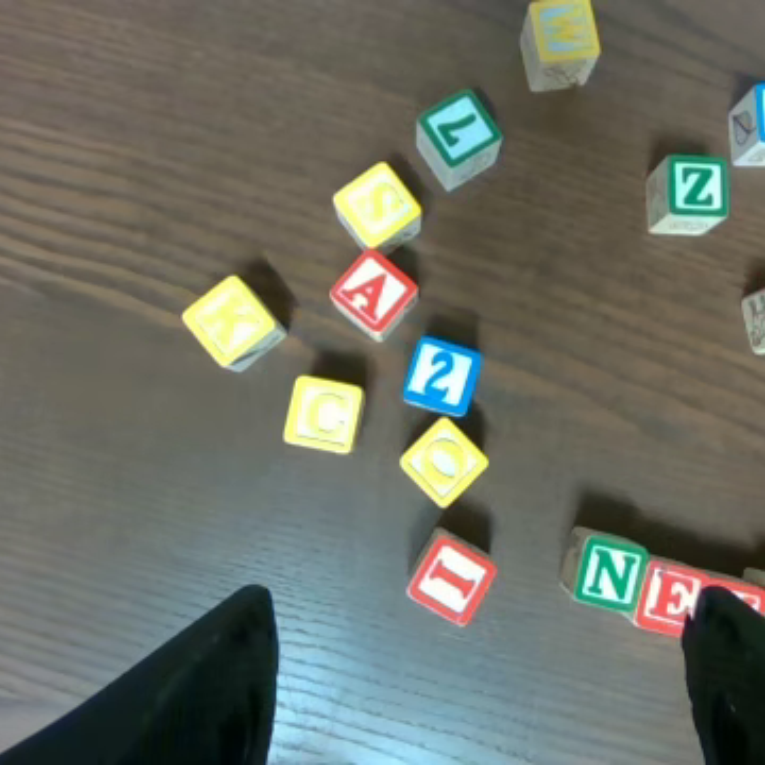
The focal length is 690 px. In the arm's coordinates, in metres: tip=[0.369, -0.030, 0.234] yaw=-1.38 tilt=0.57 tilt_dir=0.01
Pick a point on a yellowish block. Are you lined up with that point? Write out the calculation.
Yellowish block: at (375, 202)
Spot straight below the gripper: (415, 504)
Error right in the image: about -0.022 m
Error up in the image: about 0.137 m
Image right, in the arm's axes = (cos(yaw), sin(yaw)) = (cos(-1.38), sin(-1.38)) = (0.190, -0.982)
Image up, in the arm's axes = (-sin(yaw), cos(yaw)) = (0.982, 0.190)
Move = error right * image right + error up * image up = -0.022 * (0.190, -0.982) + 0.137 * (0.982, 0.190) = (0.130, 0.048) m
Goal = tip + move = (0.369, -0.030) + (0.130, 0.048) = (0.499, 0.018) m
Length of the move = sqrt(0.130^2 + 0.048^2) = 0.139 m
Lined up (within 0.02 m)? 0.139 >= 0.02, so no
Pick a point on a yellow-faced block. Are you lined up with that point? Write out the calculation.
Yellow-faced block: at (445, 464)
Spot straight below the gripper: (415, 504)
Error right in the image: about 0.011 m
Error up in the image: about 0.020 m
Image right, in the arm's axes = (cos(yaw), sin(yaw)) = (cos(-1.38), sin(-1.38)) = (0.190, -0.982)
Image up, in the arm's axes = (-sin(yaw), cos(yaw)) = (0.982, 0.190)
Move = error right * image right + error up * image up = 0.011 * (0.190, -0.982) + 0.020 * (0.982, 0.190) = (0.022, -0.007) m
Goal = tip + move = (0.369, -0.030) + (0.022, -0.007) = (0.391, -0.037) m
Length of the move = sqrt(0.022^2 + (-0.007)^2) = 0.023 m
Lined up (within 0.02 m)? 0.023 >= 0.02, so no
